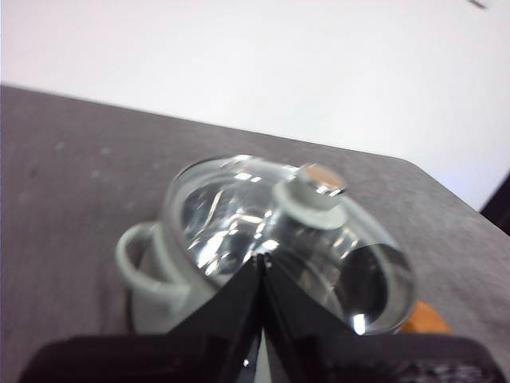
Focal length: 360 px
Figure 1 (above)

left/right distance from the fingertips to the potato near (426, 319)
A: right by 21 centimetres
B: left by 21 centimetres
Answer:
A
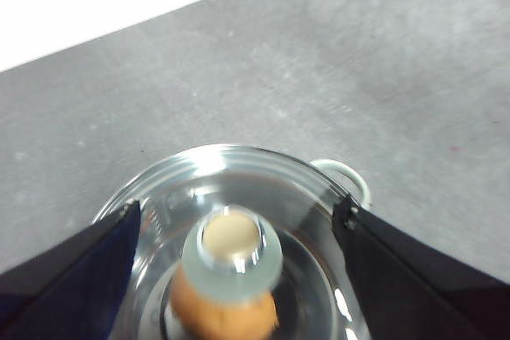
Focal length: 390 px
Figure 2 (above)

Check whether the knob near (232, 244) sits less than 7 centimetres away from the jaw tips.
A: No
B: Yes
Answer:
A
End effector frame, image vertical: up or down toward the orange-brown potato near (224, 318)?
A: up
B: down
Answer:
B
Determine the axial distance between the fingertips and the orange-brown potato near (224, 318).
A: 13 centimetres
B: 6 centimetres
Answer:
A
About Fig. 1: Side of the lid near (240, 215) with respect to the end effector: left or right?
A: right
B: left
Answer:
B
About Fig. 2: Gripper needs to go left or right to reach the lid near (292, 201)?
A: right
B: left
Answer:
A
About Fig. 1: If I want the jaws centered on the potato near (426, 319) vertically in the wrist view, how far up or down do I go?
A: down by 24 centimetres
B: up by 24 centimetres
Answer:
A
